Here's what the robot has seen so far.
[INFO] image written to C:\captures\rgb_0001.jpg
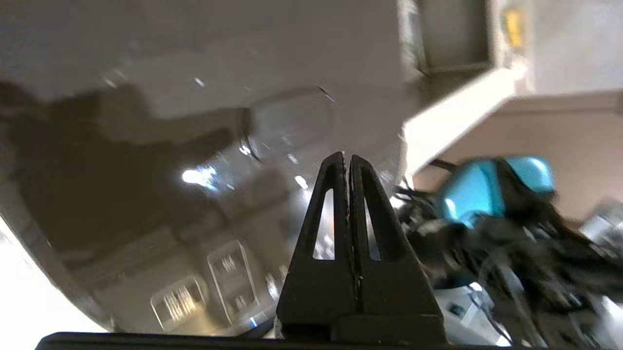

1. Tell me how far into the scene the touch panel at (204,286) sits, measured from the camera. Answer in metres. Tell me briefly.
Around 0.176 m.
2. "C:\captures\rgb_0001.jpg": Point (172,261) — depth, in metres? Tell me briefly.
It's roughly 0.164 m from the lens.
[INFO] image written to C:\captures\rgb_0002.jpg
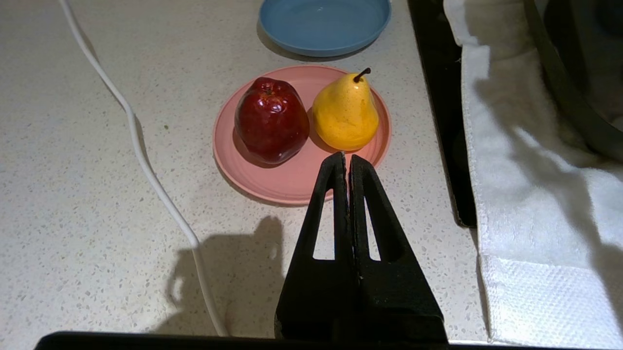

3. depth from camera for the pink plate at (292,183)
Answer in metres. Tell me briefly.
It's roughly 0.328 m from the lens.
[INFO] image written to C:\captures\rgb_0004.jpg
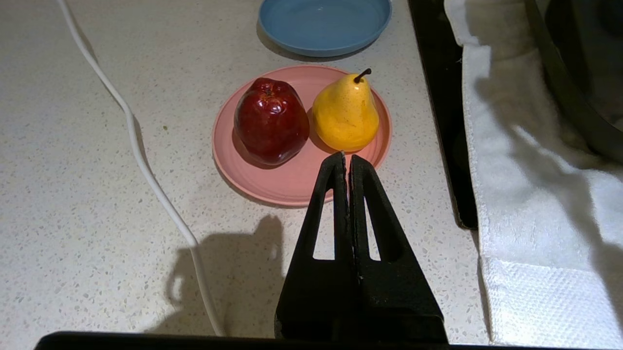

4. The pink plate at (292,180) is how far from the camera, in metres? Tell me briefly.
Roughly 0.327 m.
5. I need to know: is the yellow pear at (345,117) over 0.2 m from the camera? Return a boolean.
true
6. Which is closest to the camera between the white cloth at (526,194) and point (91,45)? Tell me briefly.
The white cloth at (526,194) is the nearer one.
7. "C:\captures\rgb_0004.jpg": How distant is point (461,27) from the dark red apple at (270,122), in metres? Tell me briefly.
Looks like 0.348 m.
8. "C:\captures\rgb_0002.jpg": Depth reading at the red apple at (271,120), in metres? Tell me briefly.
About 0.282 m from the camera.
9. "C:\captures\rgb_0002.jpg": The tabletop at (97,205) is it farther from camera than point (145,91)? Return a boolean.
false
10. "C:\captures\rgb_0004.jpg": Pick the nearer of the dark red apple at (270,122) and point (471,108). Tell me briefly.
The dark red apple at (270,122) is nearer.
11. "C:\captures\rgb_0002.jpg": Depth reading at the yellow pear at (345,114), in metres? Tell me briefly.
The depth is 0.298 m.
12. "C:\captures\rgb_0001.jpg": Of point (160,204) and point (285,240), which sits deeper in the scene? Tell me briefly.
Looks like point (285,240).
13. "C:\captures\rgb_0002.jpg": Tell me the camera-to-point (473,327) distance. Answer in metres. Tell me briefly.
0.256 m from the camera.
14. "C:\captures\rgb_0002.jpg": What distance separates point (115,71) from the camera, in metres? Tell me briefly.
About 0.441 m.
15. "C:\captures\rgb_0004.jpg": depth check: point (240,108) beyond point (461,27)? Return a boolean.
false
